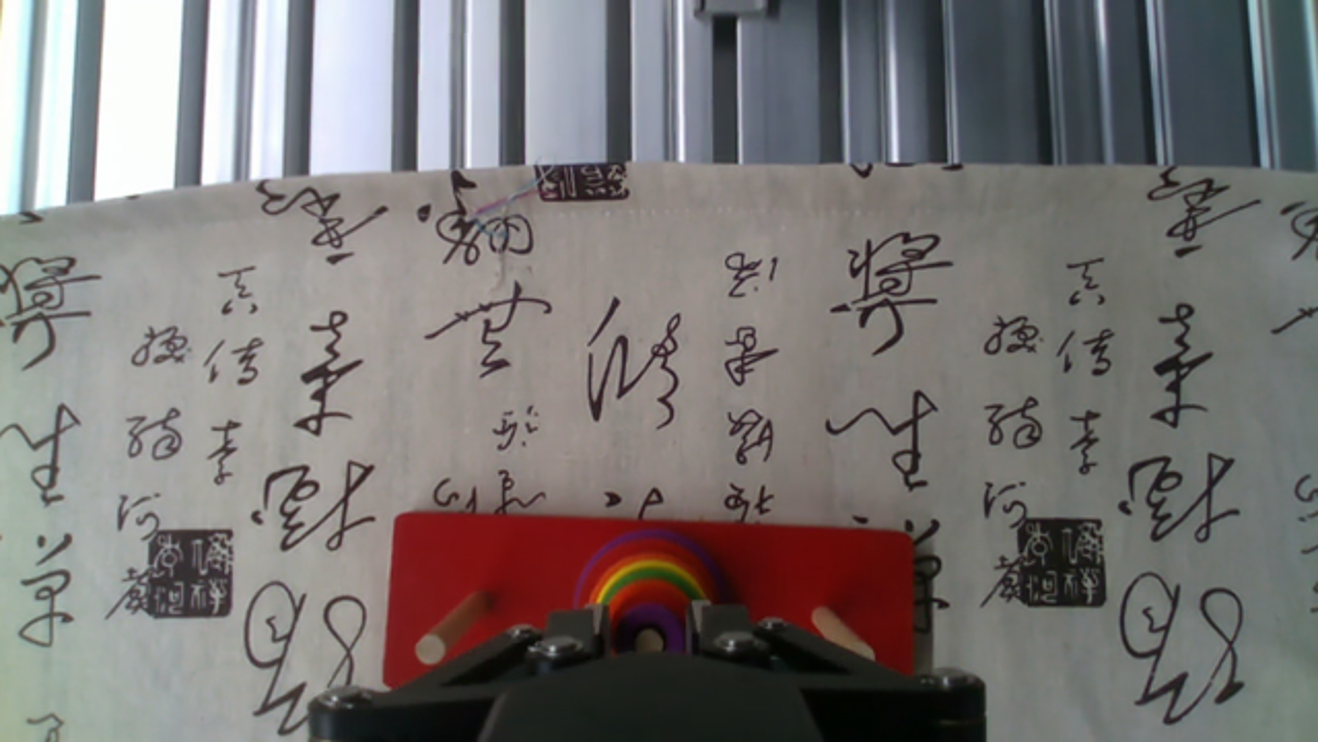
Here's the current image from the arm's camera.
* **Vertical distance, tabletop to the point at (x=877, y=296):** 0 mm
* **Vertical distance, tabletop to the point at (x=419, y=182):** 19 mm
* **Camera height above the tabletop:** 332 mm
